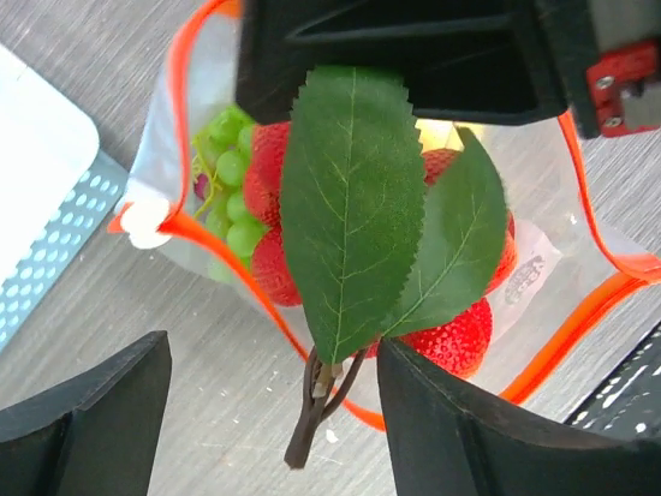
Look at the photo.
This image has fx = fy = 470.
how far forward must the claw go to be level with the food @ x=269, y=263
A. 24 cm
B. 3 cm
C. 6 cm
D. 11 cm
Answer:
C
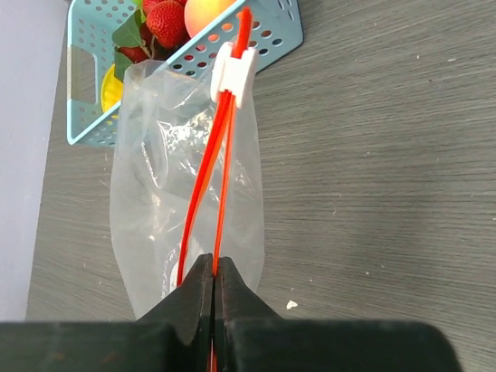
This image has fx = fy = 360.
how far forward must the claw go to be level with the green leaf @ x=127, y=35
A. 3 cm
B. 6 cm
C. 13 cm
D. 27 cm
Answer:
D
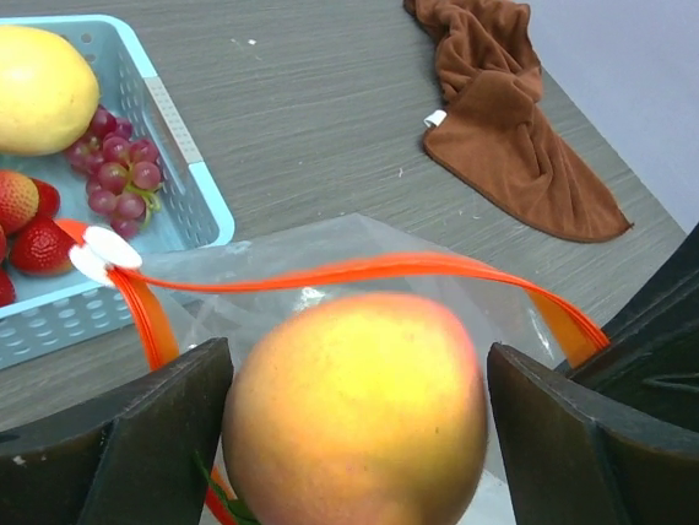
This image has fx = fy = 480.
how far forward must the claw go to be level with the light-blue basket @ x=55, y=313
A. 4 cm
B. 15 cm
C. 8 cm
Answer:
C
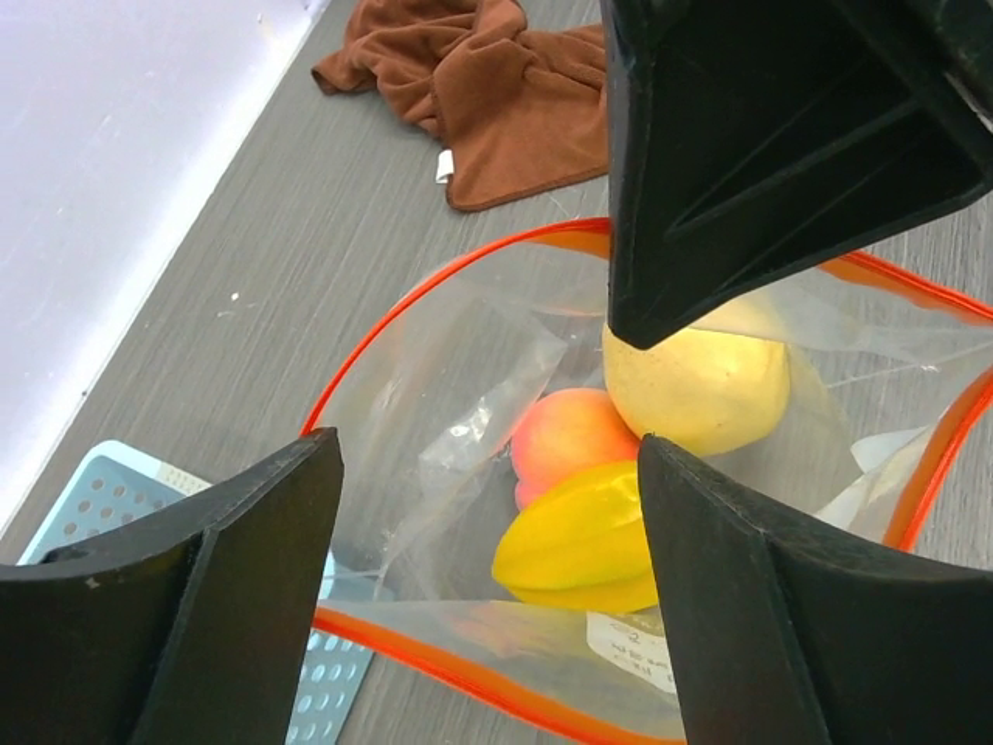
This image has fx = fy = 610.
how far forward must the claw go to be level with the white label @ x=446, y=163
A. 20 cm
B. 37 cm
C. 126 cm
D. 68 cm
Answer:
B
